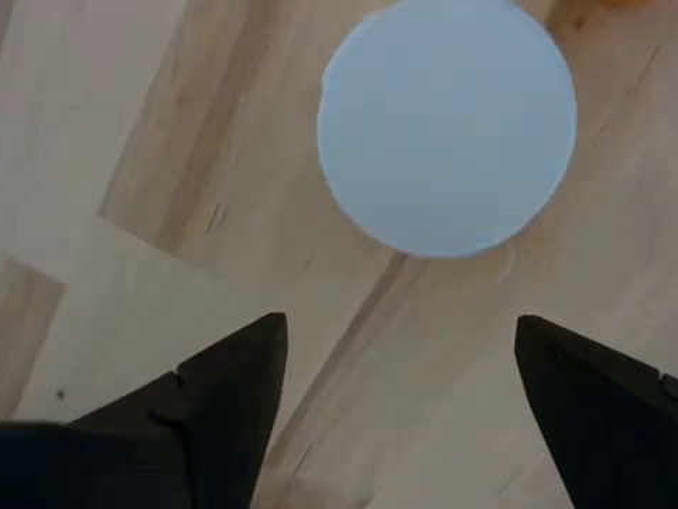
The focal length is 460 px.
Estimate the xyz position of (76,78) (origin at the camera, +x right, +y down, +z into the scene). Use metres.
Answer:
(-0.080, -0.054, 0.145)

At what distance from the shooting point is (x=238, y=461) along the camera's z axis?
0.079 m

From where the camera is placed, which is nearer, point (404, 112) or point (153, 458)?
point (153, 458)

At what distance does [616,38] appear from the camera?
13.7 cm

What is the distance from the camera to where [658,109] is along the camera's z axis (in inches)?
5.64

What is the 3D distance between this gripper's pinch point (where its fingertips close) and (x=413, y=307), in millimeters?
57

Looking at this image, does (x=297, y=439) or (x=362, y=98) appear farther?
(x=297, y=439)

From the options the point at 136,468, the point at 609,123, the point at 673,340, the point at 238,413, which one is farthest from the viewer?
the point at 673,340

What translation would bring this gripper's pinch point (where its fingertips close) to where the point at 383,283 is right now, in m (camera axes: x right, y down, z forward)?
(-0.001, -0.010, 0.053)

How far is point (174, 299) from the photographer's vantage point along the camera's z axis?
165mm

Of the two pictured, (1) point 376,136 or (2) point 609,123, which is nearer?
(1) point 376,136

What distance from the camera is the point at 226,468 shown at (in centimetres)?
7.5

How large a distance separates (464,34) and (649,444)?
0.232ft

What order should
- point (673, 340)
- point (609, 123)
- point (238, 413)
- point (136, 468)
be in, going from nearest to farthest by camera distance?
point (136, 468) → point (238, 413) → point (609, 123) → point (673, 340)

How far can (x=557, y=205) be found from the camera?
0.153 m

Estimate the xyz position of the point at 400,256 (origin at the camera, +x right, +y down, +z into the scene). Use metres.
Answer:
(0.022, 0.001, 0.159)

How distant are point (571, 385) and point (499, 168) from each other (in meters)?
0.042

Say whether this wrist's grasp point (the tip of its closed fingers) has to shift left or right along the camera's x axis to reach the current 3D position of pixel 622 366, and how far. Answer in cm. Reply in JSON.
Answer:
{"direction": "right", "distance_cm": 3.1}

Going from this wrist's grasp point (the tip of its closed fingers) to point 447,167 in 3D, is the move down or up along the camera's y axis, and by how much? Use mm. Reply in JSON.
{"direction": "up", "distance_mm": 36}

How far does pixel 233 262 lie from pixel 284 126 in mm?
49

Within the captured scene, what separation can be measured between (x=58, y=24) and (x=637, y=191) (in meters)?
0.192

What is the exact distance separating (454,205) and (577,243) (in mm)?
95

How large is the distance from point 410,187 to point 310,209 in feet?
0.239

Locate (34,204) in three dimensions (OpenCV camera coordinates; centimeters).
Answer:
(-10.0, -1.6, 15.6)

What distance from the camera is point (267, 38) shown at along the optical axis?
0.460 feet

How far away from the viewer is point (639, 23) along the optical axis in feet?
0.445

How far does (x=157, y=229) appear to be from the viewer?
6.21 inches
